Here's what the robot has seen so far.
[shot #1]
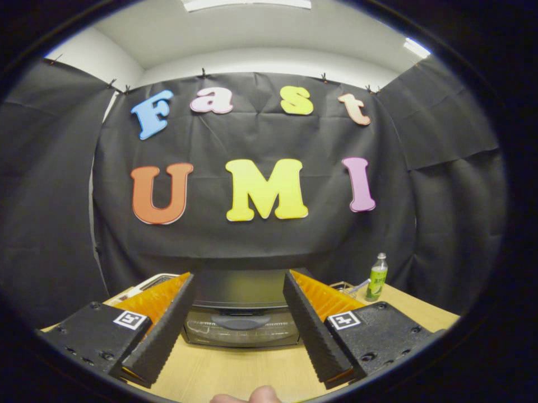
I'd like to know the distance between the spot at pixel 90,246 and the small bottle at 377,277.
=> 46.7 in
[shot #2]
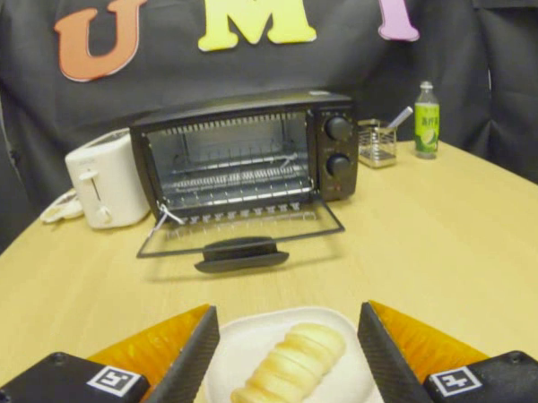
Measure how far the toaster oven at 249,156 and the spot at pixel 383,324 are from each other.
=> 20.3 in
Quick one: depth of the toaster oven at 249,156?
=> 23.2 in
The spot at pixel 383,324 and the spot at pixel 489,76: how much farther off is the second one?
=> 26.2 in
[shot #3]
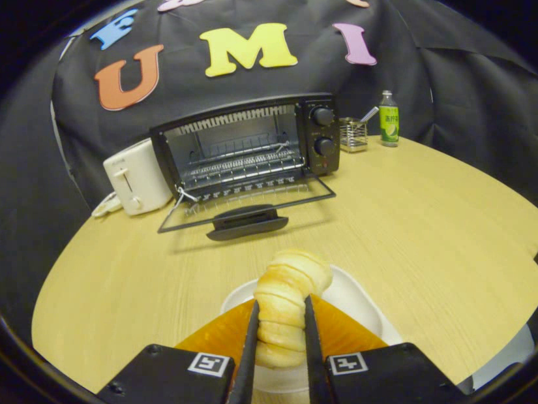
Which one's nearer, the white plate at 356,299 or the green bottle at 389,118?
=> the white plate
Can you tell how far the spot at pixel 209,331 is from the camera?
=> 3.6 in
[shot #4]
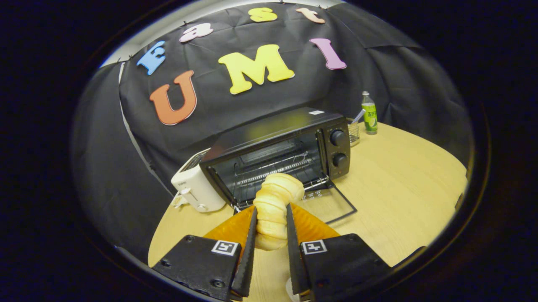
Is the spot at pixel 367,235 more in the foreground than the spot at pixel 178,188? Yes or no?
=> yes
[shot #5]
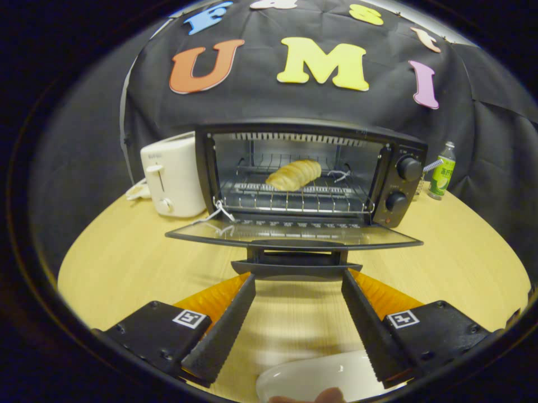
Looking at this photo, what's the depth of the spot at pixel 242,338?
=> 5.2 in
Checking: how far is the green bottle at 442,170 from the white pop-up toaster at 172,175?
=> 24.9 in
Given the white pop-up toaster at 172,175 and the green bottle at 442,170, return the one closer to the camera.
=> the white pop-up toaster
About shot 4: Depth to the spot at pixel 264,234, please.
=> 4.3 in
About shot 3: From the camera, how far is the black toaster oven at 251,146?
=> 21.4 in
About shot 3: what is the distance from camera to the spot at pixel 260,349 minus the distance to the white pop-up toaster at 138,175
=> -10.4 in
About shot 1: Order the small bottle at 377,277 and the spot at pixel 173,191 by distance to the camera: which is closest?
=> the small bottle at 377,277
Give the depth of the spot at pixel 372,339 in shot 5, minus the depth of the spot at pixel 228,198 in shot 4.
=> -9.2 in
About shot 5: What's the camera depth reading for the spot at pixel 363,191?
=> 10.1 in
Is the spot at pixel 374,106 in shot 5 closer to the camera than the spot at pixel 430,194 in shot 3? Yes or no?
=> no
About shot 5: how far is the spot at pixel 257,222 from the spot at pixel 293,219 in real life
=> 2.2 in
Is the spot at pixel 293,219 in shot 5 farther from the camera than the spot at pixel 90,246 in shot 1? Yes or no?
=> no
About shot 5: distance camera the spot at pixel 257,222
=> 11.1 in
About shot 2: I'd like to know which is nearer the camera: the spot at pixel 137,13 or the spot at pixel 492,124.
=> the spot at pixel 137,13
